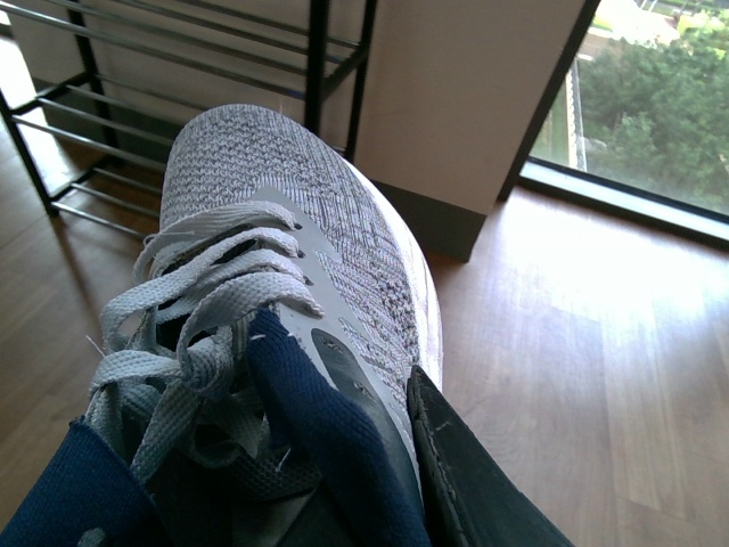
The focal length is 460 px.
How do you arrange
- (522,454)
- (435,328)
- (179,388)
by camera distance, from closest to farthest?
(179,388), (435,328), (522,454)

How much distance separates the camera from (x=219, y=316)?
0.289ft

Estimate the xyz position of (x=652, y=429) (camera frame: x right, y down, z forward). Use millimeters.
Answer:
(470, 245, 735)

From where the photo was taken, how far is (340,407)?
6.9cm

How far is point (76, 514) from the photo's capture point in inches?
2.94

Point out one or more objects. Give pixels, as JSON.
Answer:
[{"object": "white wall column", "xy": [467, 103]}, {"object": "shoe rack", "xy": [206, 58]}, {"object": "window", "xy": [649, 92]}]

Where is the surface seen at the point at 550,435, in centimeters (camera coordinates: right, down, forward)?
(28.8, 24.3, 69.8)

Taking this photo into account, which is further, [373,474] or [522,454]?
[522,454]

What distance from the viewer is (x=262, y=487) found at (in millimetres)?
93

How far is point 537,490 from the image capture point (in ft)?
2.12

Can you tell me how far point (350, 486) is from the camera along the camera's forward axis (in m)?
0.06

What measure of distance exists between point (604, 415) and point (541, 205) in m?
0.55

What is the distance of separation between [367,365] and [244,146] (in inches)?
4.56

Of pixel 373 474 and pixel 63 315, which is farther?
pixel 63 315

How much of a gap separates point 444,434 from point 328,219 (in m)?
0.09

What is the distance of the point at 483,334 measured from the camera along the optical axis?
31.58 inches

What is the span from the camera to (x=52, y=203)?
0.86 meters

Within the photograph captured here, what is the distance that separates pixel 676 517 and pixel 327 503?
2.665 ft
